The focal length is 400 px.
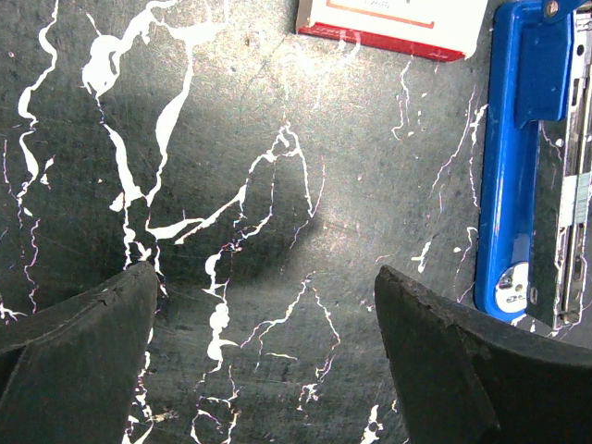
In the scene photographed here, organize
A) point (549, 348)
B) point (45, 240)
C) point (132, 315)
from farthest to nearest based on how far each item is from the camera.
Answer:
point (45, 240) → point (132, 315) → point (549, 348)

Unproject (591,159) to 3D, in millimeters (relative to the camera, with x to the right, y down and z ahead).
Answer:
(120, -25, 169)

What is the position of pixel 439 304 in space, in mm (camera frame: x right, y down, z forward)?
(37, 21, 105)

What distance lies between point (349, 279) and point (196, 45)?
119 millimetres

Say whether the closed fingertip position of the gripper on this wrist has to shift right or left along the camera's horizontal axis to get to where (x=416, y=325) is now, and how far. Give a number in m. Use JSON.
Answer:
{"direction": "right", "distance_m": 0.045}

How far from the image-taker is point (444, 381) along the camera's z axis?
0.093 metres

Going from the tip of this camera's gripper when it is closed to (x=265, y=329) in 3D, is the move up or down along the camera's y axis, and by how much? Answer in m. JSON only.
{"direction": "down", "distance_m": 0.031}

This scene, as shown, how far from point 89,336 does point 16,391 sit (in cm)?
2.7

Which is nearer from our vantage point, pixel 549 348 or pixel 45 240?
pixel 549 348

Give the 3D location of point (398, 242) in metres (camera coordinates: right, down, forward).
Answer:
(0.048, 0.010, 0.192)

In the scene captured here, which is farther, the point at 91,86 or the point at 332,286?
the point at 332,286

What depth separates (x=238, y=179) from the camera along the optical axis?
0.160m

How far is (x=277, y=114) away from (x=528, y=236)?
136 mm

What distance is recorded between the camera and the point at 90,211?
0.146 meters

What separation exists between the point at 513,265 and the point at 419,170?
0.239 feet

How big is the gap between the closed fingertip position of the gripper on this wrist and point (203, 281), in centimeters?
3.4

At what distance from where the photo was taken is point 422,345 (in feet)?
0.349

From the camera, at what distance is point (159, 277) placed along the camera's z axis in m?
0.162

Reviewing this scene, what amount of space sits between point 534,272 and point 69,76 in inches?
8.29

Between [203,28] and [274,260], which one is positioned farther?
[274,260]

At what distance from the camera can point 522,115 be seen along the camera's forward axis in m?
0.176

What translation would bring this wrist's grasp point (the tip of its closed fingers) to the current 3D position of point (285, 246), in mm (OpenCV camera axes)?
(7, -8, 26)

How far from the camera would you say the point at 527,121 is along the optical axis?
0.586ft

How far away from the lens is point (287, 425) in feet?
0.671

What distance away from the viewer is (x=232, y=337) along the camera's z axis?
0.180 meters

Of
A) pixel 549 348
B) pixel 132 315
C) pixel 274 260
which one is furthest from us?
pixel 274 260

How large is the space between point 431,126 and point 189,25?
109 millimetres
